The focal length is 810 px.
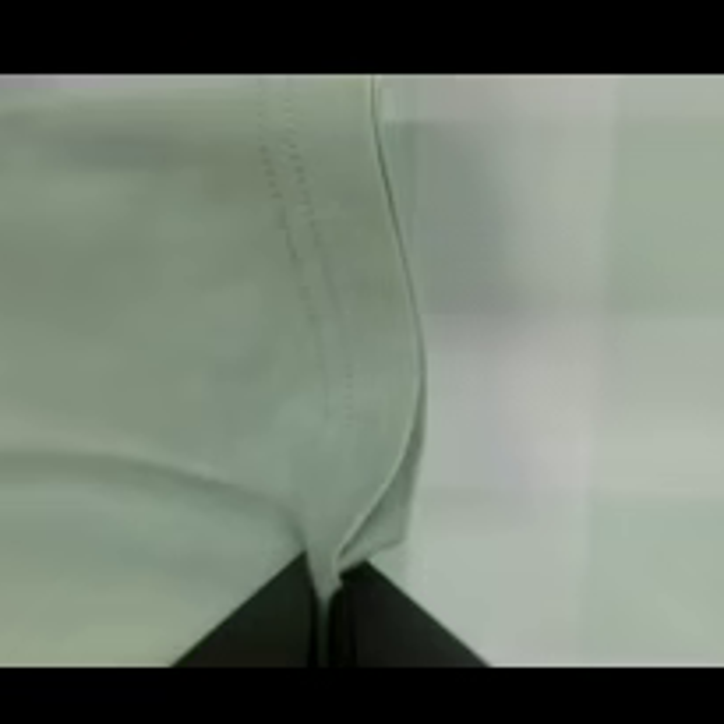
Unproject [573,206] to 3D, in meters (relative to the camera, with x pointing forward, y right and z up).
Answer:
(0.182, 0.046, 0.034)

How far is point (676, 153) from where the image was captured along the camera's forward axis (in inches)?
7.04

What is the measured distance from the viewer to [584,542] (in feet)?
0.637

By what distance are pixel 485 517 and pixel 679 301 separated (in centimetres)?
6.6

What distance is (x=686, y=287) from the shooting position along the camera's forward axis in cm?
18.3

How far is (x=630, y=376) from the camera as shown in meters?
0.187

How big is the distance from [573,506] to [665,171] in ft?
0.254

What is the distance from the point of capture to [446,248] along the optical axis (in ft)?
0.612

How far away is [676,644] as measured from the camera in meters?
0.196

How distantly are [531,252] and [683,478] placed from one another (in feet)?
0.207

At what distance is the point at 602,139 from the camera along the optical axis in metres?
0.180

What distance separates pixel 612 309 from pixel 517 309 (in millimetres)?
21

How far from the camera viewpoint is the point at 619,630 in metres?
0.197

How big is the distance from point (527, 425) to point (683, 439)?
1.37 inches

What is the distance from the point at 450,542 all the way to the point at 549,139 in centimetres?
9.5

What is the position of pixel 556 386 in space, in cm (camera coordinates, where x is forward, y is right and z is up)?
(18.9, 4.5, -0.6)

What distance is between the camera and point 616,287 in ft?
0.605

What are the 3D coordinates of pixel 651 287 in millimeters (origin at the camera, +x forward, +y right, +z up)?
(184, 64, 16)

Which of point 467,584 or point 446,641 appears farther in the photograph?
point 467,584
